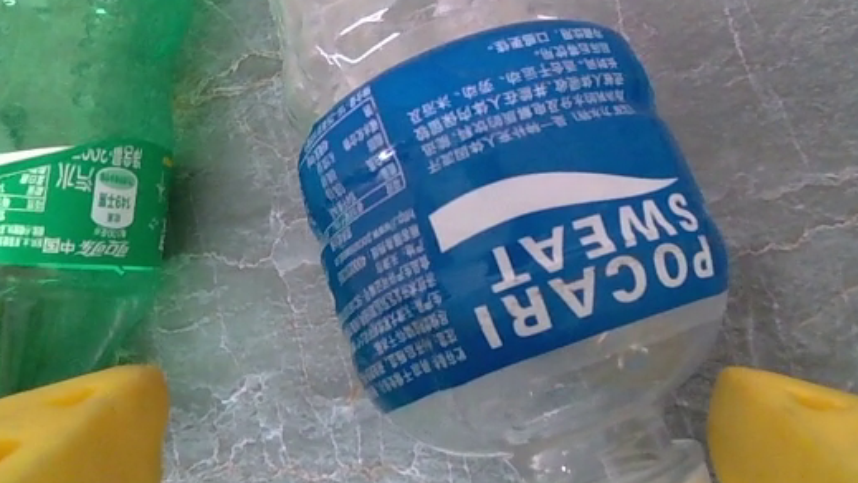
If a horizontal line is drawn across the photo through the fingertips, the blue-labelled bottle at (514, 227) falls above it.
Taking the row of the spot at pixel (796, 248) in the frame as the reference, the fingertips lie below it.
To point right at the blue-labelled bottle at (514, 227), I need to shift 0.9 cm right and 2.9 cm up.
